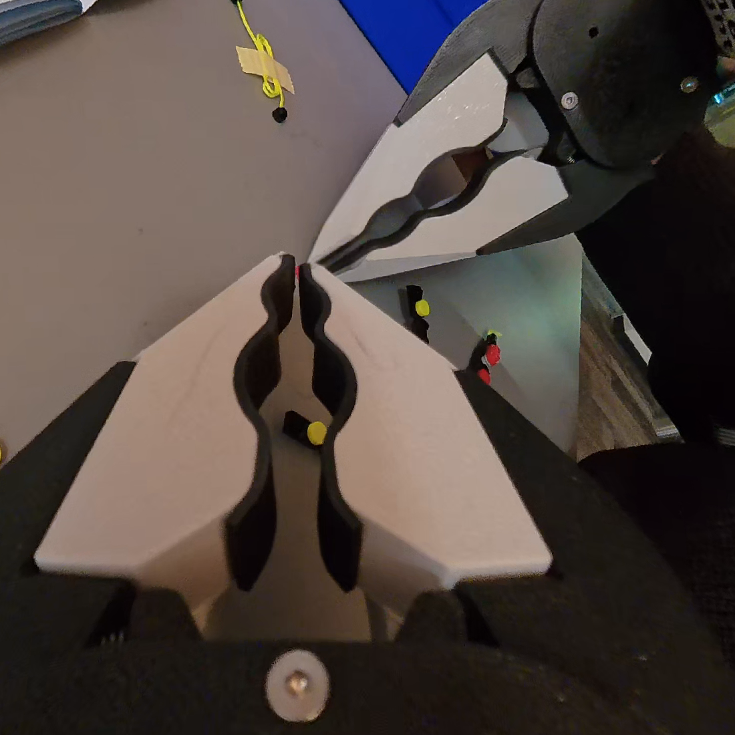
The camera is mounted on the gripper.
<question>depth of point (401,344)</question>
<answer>The camera is 4.1 inches from point (401,344).</answer>
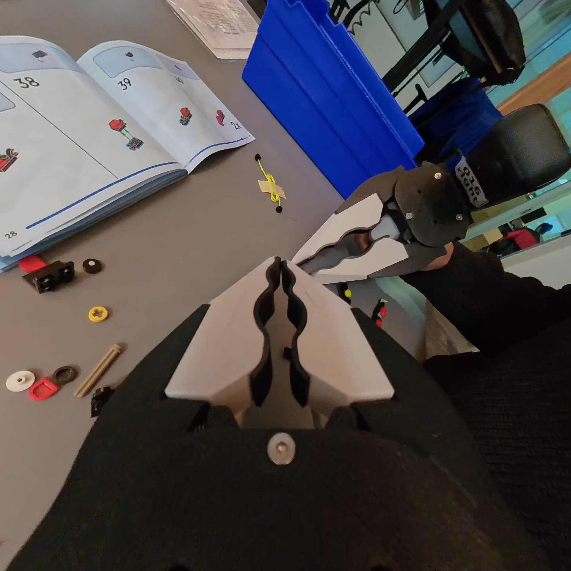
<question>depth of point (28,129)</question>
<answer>The camera is 4.9 inches from point (28,129).</answer>
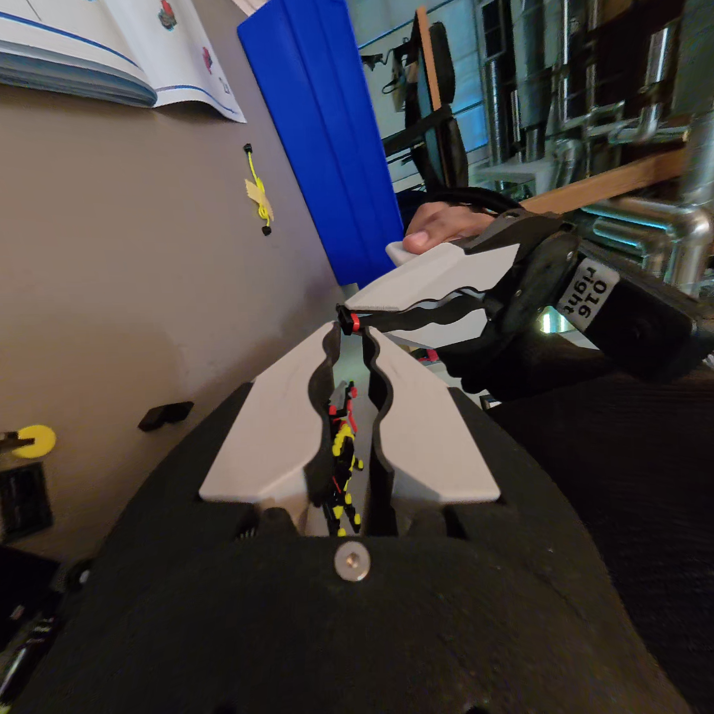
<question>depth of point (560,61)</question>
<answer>The camera is 128.4 inches from point (560,61).</answer>
